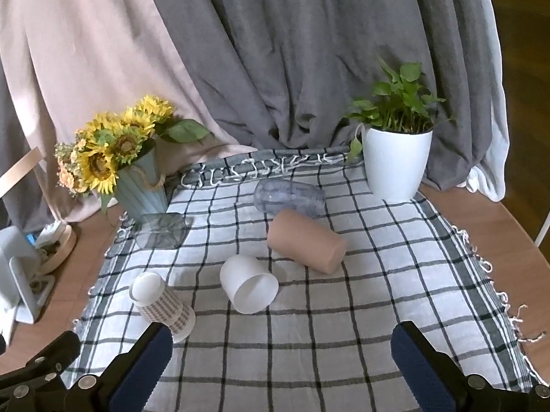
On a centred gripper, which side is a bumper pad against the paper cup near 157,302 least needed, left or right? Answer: right
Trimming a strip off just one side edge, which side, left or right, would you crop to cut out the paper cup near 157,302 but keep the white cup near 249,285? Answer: left
